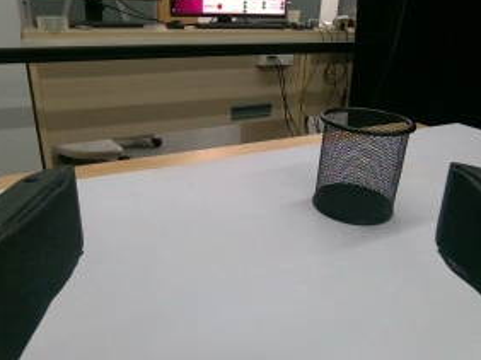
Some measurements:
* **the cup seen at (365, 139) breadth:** 0.07 meters.
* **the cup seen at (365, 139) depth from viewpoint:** 0.33 meters.
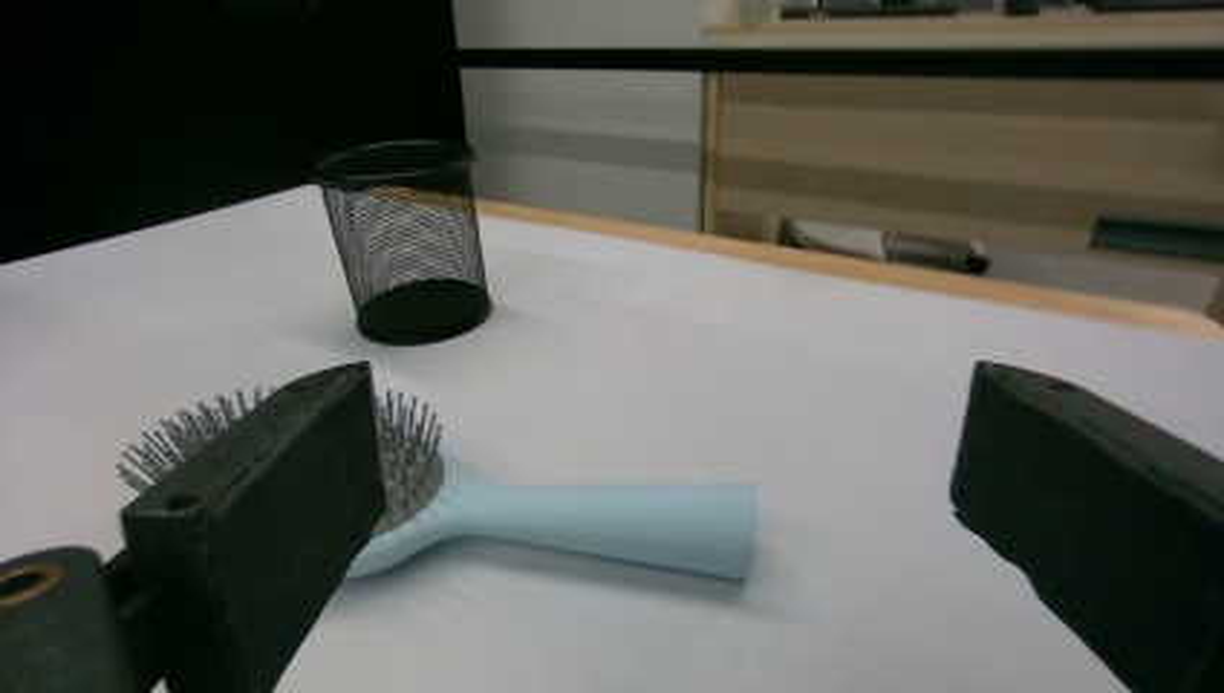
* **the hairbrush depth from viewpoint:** 0.20 meters.
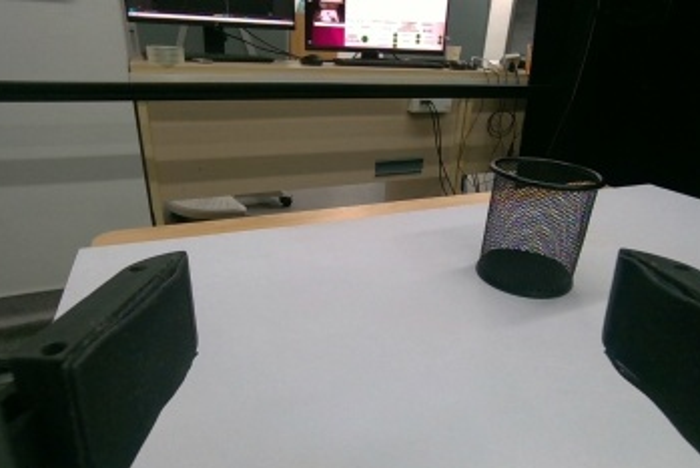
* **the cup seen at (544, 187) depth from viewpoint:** 0.32 meters.
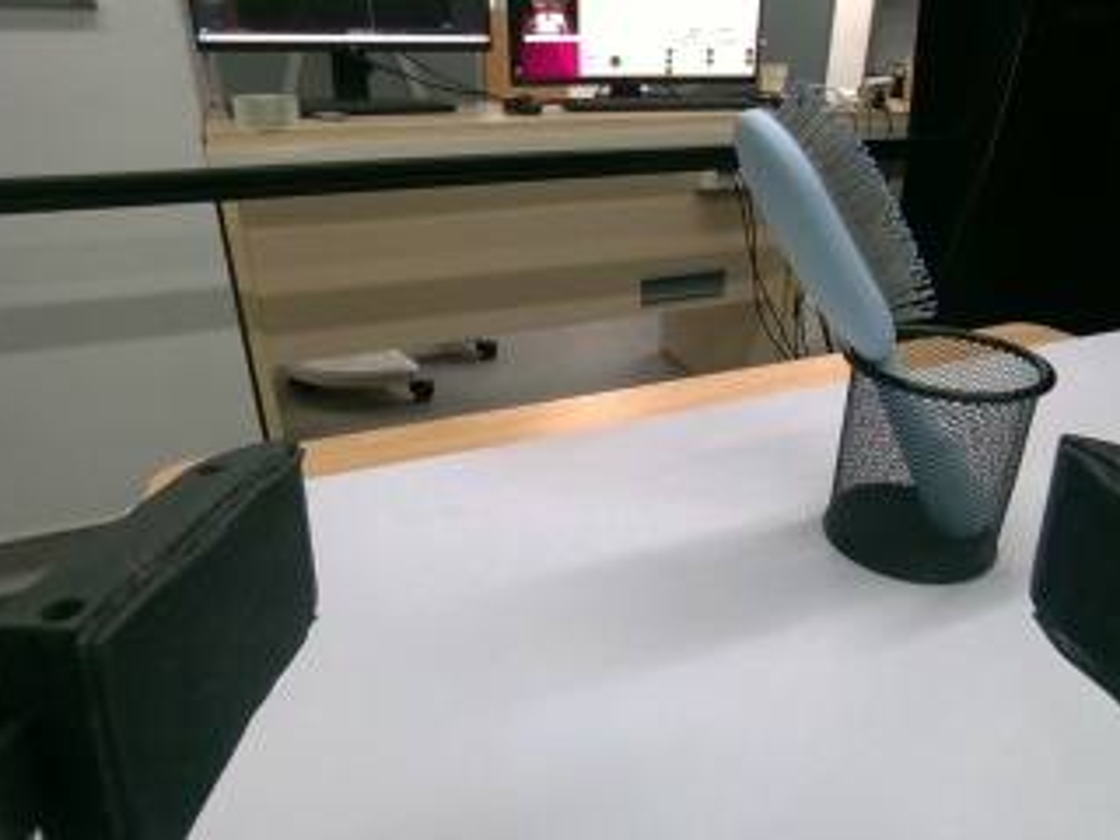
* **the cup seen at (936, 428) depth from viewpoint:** 0.32 meters.
